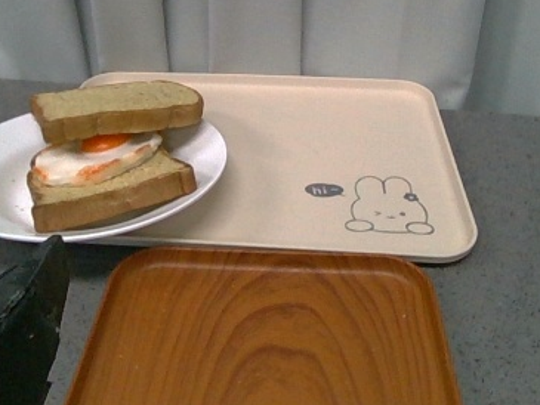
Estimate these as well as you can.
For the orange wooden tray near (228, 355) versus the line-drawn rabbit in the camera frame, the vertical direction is down.
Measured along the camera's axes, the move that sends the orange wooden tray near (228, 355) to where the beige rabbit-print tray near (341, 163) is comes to 0.095 meters right, 0.106 meters up and 0.171 meters forward.
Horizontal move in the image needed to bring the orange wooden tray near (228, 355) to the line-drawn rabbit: right.
